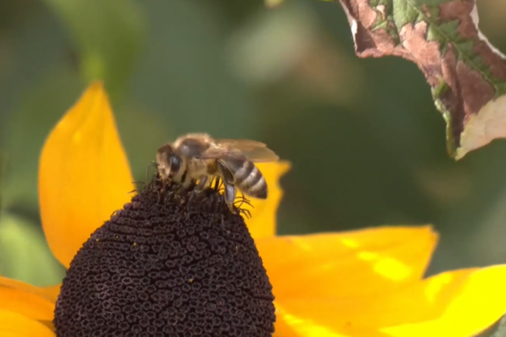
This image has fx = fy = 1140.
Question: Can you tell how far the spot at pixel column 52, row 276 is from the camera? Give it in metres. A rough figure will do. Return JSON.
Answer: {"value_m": 0.16}

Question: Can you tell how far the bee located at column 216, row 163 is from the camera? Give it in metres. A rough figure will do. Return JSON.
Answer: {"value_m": 0.12}

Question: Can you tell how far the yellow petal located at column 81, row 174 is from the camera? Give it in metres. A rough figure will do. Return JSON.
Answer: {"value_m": 0.13}

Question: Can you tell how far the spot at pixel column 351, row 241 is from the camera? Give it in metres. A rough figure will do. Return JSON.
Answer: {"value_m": 0.13}

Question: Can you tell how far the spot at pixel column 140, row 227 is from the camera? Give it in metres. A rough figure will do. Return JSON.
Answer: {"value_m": 0.12}

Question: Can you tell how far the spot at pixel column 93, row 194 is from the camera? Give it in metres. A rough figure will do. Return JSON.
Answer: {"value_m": 0.13}

